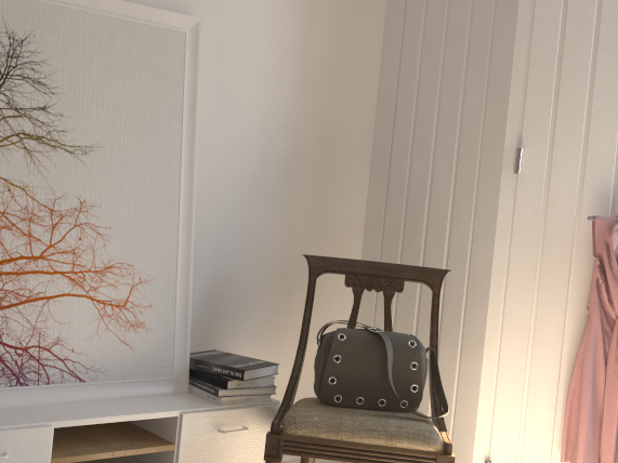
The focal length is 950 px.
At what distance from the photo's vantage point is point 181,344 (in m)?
2.93

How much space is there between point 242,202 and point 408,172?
639 millimetres

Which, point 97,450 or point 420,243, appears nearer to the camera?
point 97,450

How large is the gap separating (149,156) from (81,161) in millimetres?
229

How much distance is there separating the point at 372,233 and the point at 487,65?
0.76 m

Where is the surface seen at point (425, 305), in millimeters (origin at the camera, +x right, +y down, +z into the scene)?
(408, 257, 3353)

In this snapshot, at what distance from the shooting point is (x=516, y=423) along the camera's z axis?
3159 mm

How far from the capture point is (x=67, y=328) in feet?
8.80

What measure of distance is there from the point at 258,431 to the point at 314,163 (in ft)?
3.25

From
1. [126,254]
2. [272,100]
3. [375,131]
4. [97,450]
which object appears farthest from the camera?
[375,131]

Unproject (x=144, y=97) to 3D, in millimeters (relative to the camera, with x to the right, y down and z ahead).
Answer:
(-495, -403, 2853)

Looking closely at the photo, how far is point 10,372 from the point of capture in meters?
2.57

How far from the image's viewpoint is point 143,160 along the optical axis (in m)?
2.85

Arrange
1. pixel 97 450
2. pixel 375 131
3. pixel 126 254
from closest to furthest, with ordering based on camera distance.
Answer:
1. pixel 97 450
2. pixel 126 254
3. pixel 375 131

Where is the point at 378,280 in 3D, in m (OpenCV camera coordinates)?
(0.22, 0.16, 3.11)

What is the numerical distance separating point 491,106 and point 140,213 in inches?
47.8

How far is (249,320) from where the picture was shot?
3.28 meters

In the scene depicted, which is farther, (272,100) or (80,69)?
(272,100)

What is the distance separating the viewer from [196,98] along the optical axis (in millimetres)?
2968

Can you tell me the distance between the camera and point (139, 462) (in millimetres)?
2846

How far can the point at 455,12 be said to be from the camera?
3307mm

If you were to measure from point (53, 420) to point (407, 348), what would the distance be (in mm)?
1006

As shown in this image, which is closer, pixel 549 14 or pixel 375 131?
pixel 549 14
